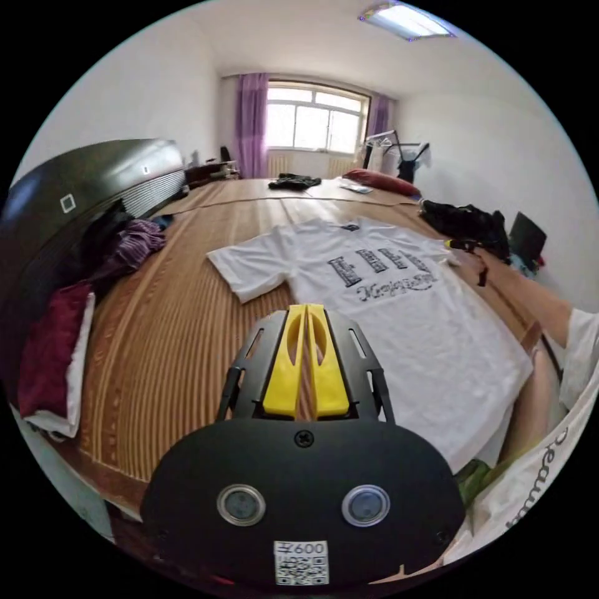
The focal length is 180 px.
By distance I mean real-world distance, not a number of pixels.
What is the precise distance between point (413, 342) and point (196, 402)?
471 mm

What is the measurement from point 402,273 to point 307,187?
1342 millimetres

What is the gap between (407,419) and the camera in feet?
0.813

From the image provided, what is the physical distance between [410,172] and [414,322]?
4352 mm

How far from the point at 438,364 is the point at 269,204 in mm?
1138

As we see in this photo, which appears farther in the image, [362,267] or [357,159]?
[357,159]

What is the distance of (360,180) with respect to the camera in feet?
5.759

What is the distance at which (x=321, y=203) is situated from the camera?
1.054 metres

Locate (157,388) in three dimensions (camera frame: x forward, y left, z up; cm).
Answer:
(25.3, 28.6, -16.1)

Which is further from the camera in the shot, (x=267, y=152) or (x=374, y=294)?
(x=267, y=152)

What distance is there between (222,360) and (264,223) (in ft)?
2.212

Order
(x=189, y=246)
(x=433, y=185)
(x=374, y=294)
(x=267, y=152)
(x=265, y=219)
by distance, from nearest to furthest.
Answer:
(x=374, y=294), (x=189, y=246), (x=265, y=219), (x=433, y=185), (x=267, y=152)

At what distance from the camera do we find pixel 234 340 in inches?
13.87

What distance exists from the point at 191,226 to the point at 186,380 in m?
0.830

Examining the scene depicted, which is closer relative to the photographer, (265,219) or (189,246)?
(189,246)

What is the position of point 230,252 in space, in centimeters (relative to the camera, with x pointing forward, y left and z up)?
(57.8, 25.7, 19.0)

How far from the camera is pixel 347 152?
4078 mm

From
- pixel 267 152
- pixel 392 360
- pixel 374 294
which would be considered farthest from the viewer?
pixel 267 152

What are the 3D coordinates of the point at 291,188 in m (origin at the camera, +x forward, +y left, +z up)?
(1.356, 0.103, 1.030)

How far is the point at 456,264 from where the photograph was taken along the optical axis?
0.657m

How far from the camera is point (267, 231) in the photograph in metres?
0.704

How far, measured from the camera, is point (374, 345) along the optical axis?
1.179 feet

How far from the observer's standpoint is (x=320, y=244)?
653mm
